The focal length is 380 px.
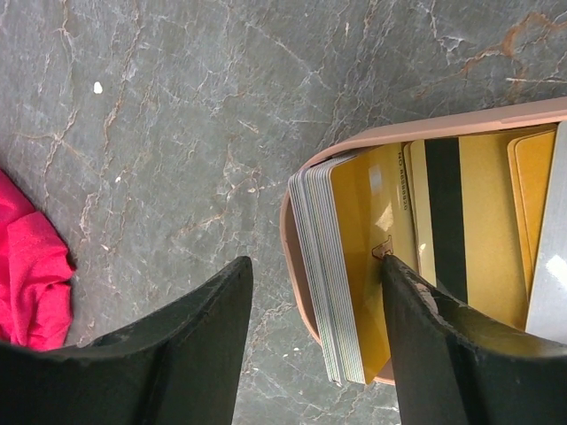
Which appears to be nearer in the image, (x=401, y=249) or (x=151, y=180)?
(x=401, y=249)

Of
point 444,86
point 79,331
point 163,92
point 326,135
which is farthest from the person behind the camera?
point 79,331

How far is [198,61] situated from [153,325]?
0.149m

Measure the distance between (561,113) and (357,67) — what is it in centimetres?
8.3

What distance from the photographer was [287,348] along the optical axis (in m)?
0.237

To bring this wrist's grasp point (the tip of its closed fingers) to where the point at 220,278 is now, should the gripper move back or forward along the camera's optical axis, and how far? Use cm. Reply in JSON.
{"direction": "back", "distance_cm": 3.3}

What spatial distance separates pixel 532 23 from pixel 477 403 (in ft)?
0.431

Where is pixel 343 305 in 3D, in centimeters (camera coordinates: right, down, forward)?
(2.1, 3.3, 13.4)

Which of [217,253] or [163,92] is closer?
[163,92]

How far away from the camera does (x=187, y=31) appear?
19.2cm

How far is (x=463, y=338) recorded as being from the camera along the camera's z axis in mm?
66

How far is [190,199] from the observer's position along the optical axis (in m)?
0.230

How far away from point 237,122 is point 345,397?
17.2 centimetres

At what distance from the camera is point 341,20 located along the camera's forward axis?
0.511 feet

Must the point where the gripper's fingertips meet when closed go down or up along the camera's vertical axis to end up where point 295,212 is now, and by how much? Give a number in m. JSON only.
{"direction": "up", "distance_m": 0.019}

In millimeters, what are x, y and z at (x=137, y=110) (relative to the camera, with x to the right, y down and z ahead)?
(-82, -58, 225)

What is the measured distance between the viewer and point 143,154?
0.235m

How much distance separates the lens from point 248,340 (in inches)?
9.84

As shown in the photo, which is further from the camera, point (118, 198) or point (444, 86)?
point (118, 198)

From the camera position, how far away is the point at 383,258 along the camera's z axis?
14.1 centimetres

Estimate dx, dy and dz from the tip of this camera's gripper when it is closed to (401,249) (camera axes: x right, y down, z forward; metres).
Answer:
(0.035, -0.004, 0.001)

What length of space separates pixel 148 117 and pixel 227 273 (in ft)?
0.453

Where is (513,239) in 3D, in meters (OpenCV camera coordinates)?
(0.085, 0.010, 0.133)

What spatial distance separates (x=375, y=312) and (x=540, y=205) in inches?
2.72

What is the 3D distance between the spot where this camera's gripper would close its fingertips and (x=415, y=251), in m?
0.044

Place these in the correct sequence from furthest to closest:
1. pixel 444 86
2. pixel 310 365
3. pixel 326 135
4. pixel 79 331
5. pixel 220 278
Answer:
pixel 79 331
pixel 310 365
pixel 326 135
pixel 444 86
pixel 220 278

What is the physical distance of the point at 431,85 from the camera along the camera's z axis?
0.484ft
